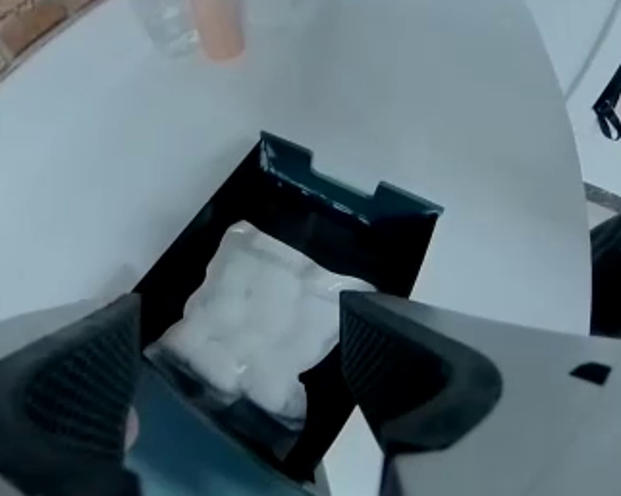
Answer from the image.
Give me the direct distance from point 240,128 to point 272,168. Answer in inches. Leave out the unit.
2.9
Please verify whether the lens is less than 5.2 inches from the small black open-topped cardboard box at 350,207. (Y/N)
N
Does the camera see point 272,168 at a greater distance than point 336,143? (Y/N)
N
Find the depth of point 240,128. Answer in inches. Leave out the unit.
10.1
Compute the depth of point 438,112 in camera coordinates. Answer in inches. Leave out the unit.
10.8
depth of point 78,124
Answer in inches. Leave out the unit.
9.5
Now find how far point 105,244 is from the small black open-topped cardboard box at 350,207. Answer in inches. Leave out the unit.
7.9
